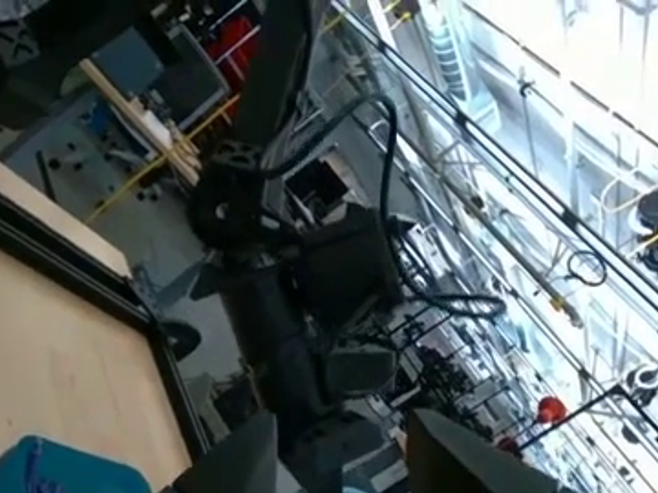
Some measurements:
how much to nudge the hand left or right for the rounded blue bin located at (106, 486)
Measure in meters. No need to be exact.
Left 0.14 m
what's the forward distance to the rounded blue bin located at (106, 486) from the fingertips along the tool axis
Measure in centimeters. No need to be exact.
~27 cm
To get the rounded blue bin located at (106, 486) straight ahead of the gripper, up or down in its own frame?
Down
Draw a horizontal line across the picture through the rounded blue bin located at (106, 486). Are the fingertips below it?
No
